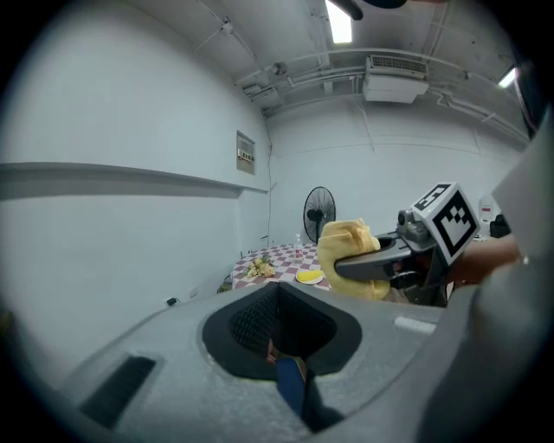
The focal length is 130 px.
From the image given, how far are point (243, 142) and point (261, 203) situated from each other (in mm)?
1030

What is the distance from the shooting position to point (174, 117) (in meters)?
0.745

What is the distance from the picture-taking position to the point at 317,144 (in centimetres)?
203.7

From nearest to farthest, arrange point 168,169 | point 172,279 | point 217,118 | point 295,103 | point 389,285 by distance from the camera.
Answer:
point 389,285 < point 168,169 < point 172,279 < point 217,118 < point 295,103

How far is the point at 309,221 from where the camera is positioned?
6.540ft

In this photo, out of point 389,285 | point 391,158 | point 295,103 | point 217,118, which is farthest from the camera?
point 295,103

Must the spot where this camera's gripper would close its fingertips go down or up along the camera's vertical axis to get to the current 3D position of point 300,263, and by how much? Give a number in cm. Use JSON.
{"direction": "down", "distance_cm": 28.1}

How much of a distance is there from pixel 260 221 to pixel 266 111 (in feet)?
7.086

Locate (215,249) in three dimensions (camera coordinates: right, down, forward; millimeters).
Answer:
(-727, 369, 1438)

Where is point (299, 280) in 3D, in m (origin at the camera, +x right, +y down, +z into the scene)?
(0.124, 0.344, 0.673)

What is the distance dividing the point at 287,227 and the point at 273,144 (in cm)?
165.3

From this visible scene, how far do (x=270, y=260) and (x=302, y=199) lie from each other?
1451mm

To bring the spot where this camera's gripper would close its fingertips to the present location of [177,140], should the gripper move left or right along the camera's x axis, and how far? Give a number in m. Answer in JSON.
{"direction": "left", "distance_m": 0.830}

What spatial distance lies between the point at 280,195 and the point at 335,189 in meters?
0.971

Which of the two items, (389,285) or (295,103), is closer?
(389,285)

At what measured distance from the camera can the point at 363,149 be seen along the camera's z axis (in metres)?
1.754

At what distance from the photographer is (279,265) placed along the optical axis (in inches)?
36.68

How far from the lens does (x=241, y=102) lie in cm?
155.4

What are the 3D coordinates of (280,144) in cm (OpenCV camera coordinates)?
(6.5, -140.5, 229.2)

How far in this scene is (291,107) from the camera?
6.897 feet

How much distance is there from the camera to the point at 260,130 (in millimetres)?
2100

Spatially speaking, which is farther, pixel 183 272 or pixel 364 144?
pixel 364 144

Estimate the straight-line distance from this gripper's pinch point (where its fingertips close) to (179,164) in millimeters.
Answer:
1209

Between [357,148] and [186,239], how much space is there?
265.1 cm

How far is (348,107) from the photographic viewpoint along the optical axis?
5.650ft

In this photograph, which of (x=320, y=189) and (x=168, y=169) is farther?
(x=320, y=189)

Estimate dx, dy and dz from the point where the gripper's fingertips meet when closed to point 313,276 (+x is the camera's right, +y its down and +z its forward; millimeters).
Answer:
(198, 276, 580)
